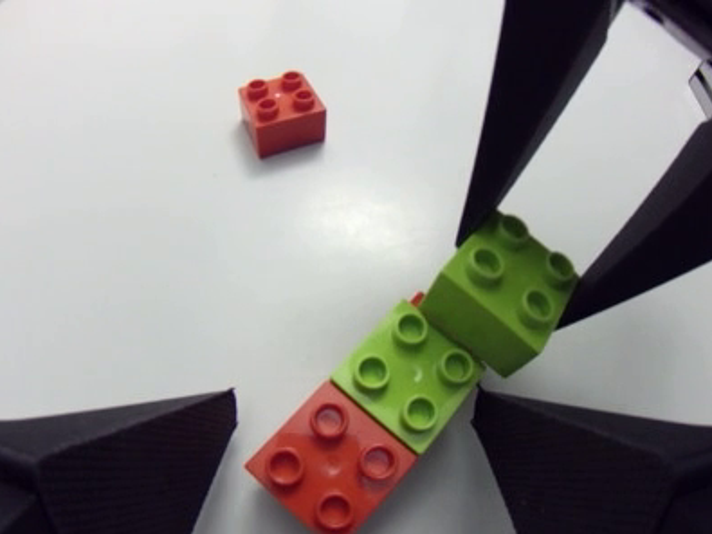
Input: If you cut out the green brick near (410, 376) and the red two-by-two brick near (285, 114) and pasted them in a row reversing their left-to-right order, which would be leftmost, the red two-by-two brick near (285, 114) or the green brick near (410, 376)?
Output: the green brick
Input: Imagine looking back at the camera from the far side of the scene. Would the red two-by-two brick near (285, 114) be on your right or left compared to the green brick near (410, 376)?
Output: right
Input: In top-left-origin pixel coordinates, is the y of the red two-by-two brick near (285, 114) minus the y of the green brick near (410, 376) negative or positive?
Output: negative
